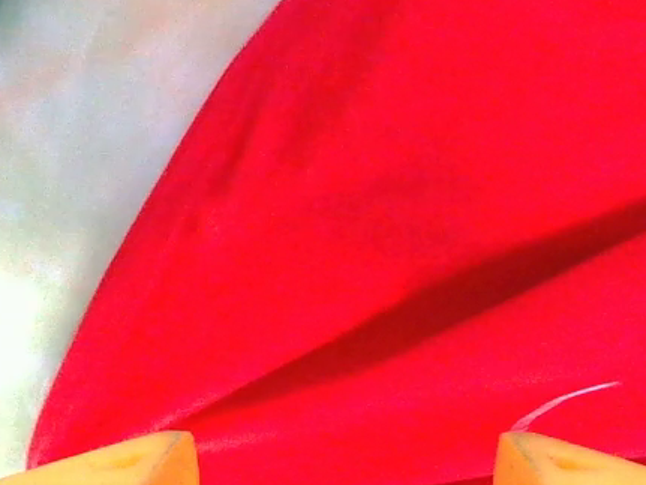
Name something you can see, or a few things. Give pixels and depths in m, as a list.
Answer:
- red t-shirt (487, 180): 0.135 m

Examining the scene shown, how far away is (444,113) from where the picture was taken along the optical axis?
0.434 ft

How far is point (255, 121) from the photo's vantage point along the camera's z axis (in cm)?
13.1

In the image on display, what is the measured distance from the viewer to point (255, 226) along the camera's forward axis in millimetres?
134

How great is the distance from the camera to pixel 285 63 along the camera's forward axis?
0.425ft

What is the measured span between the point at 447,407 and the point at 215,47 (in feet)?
0.319

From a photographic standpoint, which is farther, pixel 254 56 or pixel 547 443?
pixel 254 56

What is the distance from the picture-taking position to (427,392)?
0.135 m

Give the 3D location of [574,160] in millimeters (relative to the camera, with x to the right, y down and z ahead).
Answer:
(58, -19, 134)

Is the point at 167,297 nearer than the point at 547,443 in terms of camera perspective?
No

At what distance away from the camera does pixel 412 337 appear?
13.8 cm

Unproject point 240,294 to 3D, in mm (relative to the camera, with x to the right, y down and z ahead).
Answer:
(-19, 12, 136)

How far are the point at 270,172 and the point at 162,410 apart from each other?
0.196 ft

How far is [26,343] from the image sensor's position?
5.47 inches

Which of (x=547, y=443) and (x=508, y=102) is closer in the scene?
(x=547, y=443)

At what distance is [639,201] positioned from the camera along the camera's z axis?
5.35 inches

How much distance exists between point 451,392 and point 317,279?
0.041 m

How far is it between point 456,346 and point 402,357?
0.013 meters
